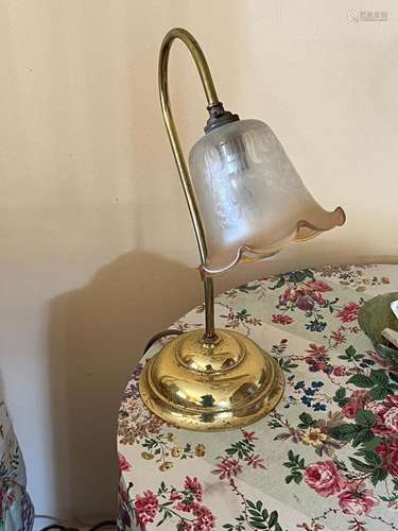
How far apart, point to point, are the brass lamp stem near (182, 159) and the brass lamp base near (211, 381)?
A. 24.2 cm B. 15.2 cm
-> A
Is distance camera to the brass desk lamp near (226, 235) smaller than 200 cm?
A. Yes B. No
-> A
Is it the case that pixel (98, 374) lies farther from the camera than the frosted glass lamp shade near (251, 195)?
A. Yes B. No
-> A
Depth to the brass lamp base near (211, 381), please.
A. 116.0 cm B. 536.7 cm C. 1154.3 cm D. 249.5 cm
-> A
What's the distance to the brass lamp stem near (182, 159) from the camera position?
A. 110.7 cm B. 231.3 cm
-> A
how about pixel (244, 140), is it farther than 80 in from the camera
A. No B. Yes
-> A
